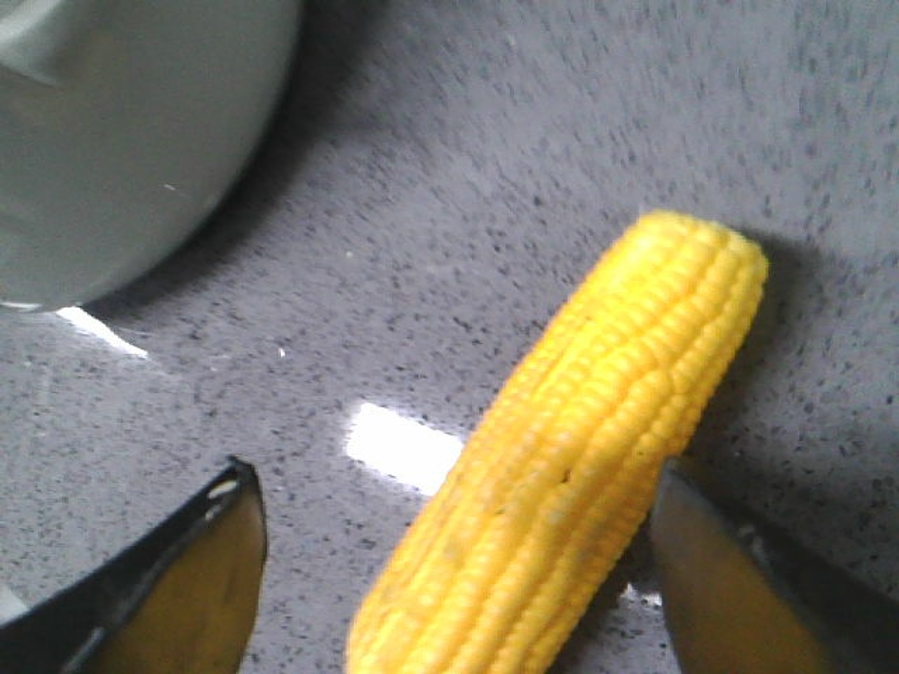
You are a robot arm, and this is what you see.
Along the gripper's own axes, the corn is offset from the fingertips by 0.9 centimetres to the right, 4.3 centimetres down and 3.4 centimetres forward.
